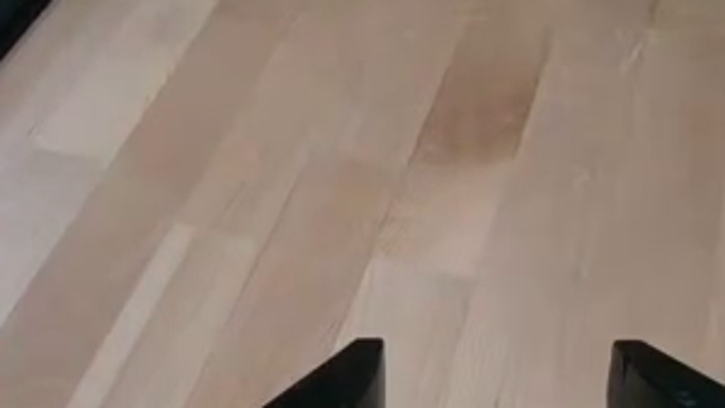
Depth of point (505,188) from the viewer? Tell me briefly.
=> Somewhere near 13.9 in.
Depth of point (619,280) from the viewer? Tell me briefly.
=> Somewhere near 12.5 in.
Depth of point (59,224) from the viewer? Tell me briefly.
=> Somewhere near 14.7 in.
Depth of point (660,112) from the viewer? Tell me briefly.
=> Somewhere near 14.5 in.
Depth of point (8,399) from the viewer? Tell me briefly.
=> Somewhere near 12.6 in.
Depth of point (355,290) from the viewer? Tell me briefly.
=> Somewhere near 13.0 in.
